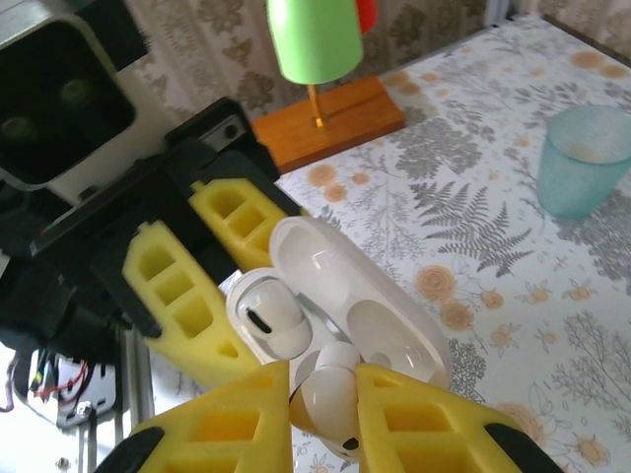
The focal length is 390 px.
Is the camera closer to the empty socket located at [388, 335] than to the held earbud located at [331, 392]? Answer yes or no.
no
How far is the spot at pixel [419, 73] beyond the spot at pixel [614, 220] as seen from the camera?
approx. 209 millimetres
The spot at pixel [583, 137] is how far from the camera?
approx. 373 millimetres
